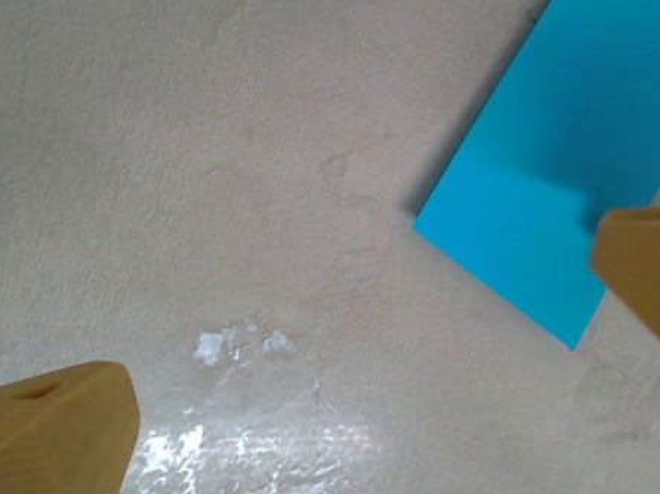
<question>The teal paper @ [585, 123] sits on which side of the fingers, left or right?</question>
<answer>Right.</answer>
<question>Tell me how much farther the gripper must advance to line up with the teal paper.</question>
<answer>5.5 in.</answer>
